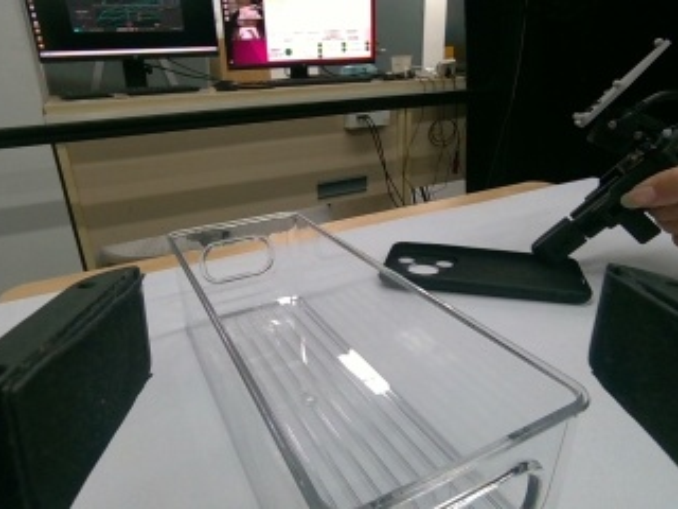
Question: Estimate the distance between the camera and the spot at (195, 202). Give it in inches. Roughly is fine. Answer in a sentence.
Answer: The depth is 58 inches.

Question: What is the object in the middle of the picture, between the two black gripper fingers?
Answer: A clear plastic bin

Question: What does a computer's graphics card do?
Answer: It processes and renders the images that are shown on the screen.

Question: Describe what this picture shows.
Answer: A clear plastic bin and a black phone case sit on a white tabletop, with a hand holding a black device at the right and two computer monitors in the background.

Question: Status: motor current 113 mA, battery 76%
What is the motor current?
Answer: 113 mA

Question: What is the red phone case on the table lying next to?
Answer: The phone case is black, not red; it's beside the clear bin.

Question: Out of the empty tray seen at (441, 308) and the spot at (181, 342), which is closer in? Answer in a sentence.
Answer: The empty tray seen at (441, 308) is the nearer one.

